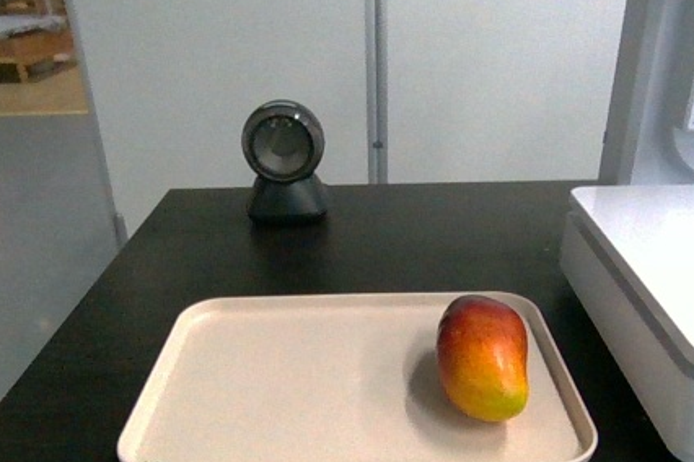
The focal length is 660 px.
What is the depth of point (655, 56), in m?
0.607
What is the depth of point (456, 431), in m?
0.433
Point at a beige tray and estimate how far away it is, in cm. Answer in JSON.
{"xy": [305, 387], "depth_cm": 48.2}
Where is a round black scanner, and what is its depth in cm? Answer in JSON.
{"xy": [284, 160], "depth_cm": 73.8}
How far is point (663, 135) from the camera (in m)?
0.637
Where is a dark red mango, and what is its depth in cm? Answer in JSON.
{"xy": [484, 357], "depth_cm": 41.9}
